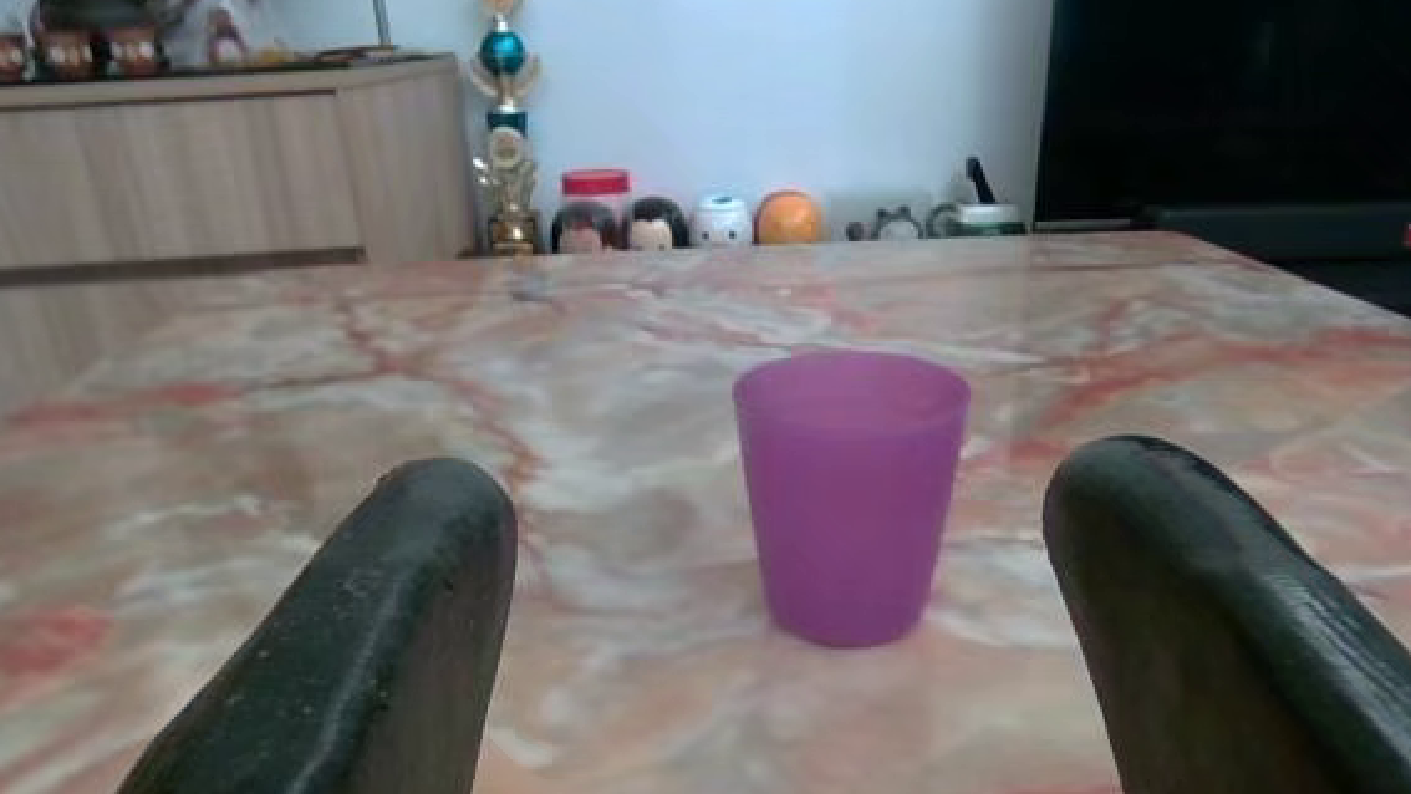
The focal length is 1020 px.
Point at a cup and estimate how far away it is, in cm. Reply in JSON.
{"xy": [852, 496], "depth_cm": 29.4}
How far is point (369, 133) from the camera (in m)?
1.027
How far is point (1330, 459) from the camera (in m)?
0.452
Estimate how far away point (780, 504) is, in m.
0.305
